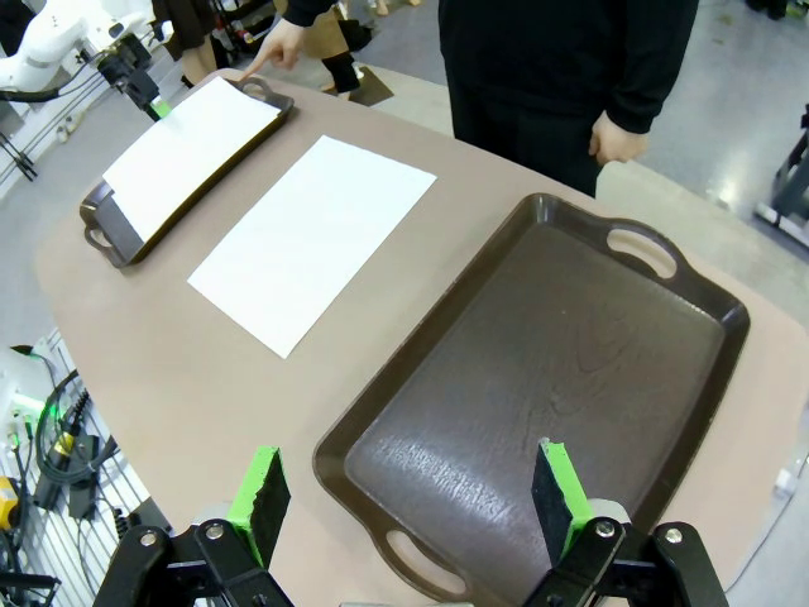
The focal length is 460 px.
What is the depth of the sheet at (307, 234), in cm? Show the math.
Physical span ≈ 30.4 cm
Edge pixels: (235, 320), (375, 154)
Apparent span = sqrt((375 - 235)^2 + (320 - 154)^2) = 217 px
Distance from the camera = focal length * physical span / apparent span = 460 * 30.4 / 217 = 64.4 cm
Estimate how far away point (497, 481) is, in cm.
38.6
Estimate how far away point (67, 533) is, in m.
0.585
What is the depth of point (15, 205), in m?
2.879
